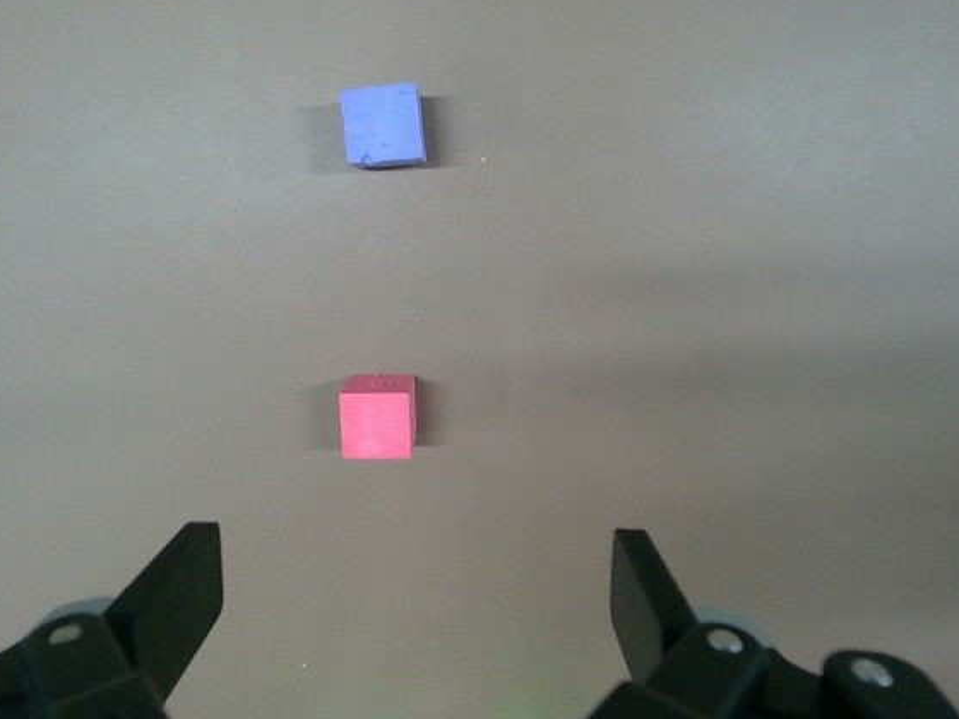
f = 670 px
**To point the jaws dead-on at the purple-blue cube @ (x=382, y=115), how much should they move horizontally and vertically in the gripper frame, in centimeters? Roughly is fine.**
left by 5 cm; up by 19 cm

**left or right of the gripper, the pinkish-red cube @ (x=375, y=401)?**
left

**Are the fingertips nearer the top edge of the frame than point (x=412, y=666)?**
yes

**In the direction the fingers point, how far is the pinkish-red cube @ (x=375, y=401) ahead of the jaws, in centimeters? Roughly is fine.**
approximately 40 cm

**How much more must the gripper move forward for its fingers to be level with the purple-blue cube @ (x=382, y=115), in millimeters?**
approximately 379 mm

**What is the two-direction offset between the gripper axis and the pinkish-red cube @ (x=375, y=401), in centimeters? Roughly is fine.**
left by 6 cm; down by 5 cm

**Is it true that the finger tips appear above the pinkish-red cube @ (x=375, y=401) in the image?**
no

